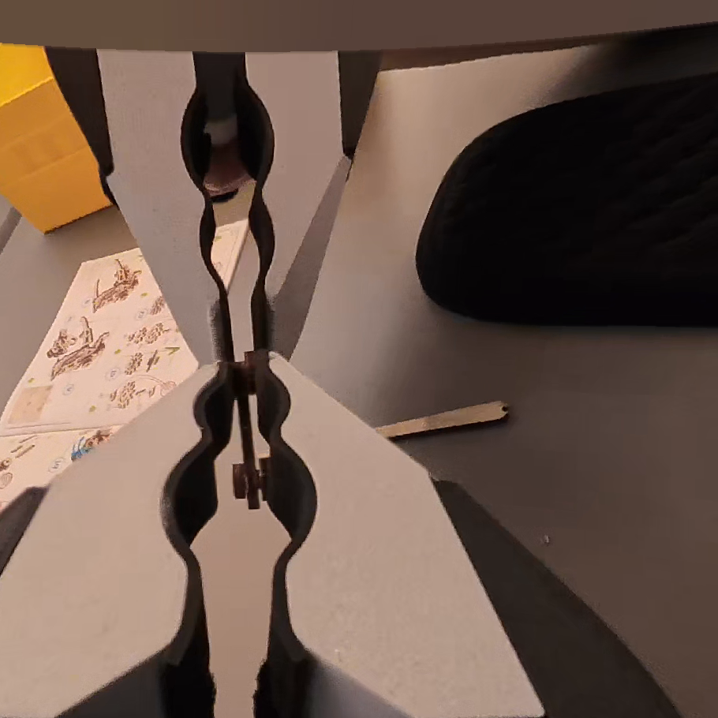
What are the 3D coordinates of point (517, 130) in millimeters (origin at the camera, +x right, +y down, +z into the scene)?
(70, -107, 337)

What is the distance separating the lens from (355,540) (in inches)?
3.32

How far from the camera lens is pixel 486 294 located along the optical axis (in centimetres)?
28.4

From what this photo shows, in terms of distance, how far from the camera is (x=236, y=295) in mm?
361

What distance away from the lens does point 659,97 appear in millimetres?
315

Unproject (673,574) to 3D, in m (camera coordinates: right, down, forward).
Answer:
(0.090, 0.065, 0.204)

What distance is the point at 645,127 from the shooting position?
1.006ft

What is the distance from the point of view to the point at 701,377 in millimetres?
244

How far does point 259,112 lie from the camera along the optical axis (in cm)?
17.1

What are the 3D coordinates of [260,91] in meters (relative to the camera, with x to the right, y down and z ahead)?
(-0.028, -0.068, 0.170)

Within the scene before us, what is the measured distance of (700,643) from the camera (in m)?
0.190

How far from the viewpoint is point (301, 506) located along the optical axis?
0.312 feet
